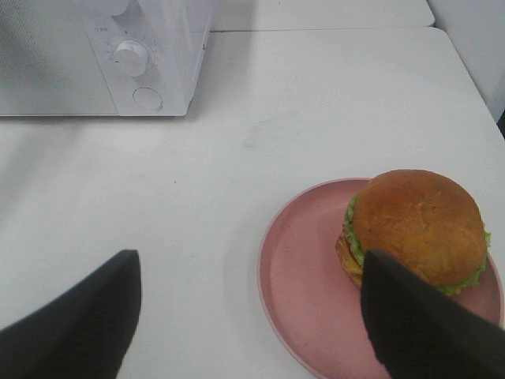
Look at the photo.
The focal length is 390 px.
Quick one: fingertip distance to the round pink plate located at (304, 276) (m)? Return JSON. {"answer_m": 0.268}
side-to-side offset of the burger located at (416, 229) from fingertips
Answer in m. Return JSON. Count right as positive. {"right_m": 0.123}
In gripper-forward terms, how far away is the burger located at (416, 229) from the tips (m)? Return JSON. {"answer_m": 0.154}
